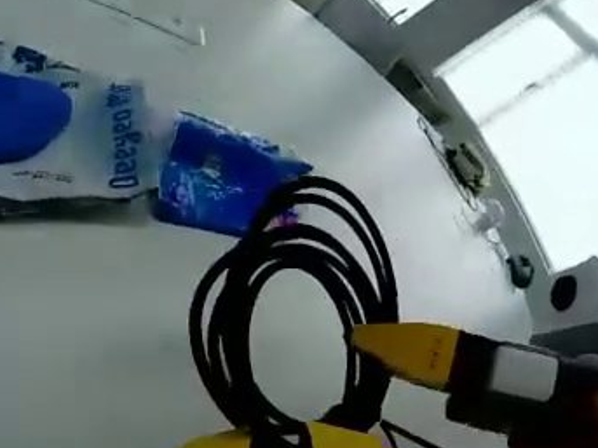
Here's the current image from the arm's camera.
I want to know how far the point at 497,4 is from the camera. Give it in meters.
2.181
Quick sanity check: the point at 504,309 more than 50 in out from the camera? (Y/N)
N
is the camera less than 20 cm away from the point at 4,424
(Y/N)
Y
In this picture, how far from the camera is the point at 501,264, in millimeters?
1196
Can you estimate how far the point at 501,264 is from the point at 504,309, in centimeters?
37.2
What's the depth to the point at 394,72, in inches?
83.8
